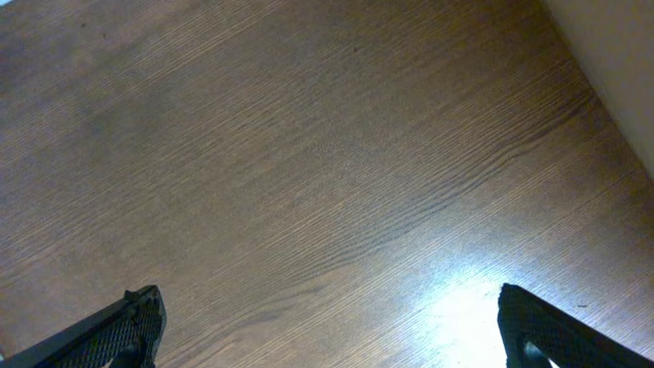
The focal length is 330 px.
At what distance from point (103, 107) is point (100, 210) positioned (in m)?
0.105

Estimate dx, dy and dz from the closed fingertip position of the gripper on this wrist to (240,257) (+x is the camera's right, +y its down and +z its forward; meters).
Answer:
(-0.085, 0.041, 0.243)

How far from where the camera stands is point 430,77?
357 millimetres

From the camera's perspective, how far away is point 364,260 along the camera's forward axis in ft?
1.123

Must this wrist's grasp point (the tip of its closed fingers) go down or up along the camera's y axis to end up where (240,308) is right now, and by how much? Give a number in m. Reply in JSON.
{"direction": "down", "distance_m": 0.092}

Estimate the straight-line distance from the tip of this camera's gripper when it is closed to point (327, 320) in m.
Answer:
0.264

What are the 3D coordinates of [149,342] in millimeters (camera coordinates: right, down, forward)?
(-47, 44, 89)

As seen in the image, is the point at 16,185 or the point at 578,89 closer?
the point at 16,185

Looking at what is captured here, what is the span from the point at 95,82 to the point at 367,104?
0.933 ft

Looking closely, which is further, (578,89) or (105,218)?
(578,89)

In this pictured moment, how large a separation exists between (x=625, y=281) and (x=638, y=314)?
0.036 m

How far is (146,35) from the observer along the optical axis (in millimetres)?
346

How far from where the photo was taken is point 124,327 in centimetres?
7.8

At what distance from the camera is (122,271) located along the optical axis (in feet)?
1.087

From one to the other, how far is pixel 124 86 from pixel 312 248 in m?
0.258

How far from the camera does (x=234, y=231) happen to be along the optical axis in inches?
13.33

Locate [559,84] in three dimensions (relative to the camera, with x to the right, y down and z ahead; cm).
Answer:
(26.0, -10.9, 36.3)

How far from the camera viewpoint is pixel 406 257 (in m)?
0.344

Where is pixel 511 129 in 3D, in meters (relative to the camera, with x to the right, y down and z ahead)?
(0.203, -0.058, 0.357)

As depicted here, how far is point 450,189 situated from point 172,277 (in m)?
0.301

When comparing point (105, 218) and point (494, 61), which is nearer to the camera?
point (105, 218)

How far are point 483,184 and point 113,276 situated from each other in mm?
393

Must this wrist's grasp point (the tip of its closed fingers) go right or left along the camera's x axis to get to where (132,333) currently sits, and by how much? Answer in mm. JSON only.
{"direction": "left", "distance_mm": 47}

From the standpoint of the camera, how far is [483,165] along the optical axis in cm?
35.4

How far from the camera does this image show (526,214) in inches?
13.87
